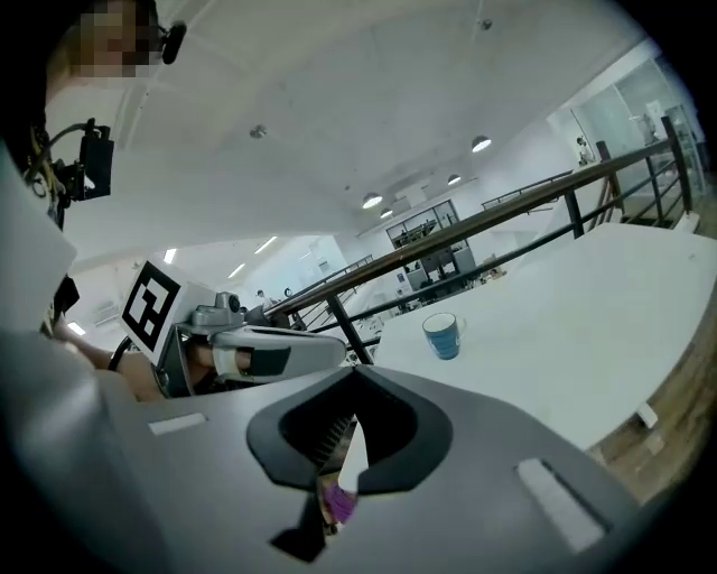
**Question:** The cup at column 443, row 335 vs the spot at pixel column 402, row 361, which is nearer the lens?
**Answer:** the cup at column 443, row 335

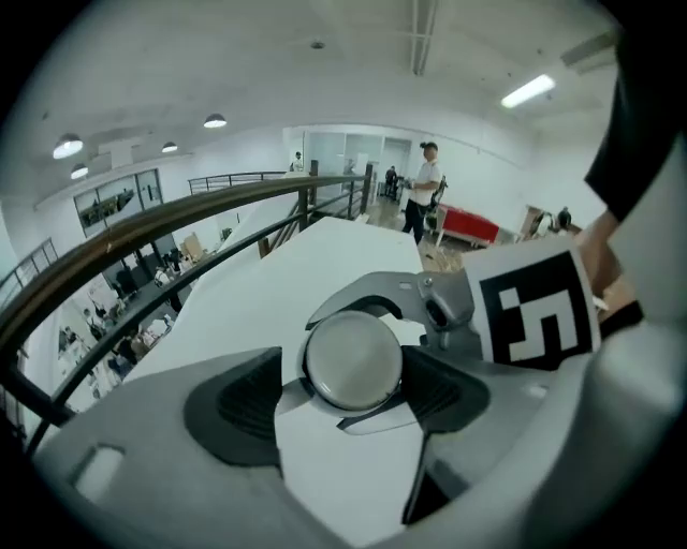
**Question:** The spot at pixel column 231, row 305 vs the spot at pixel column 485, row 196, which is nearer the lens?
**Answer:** the spot at pixel column 231, row 305

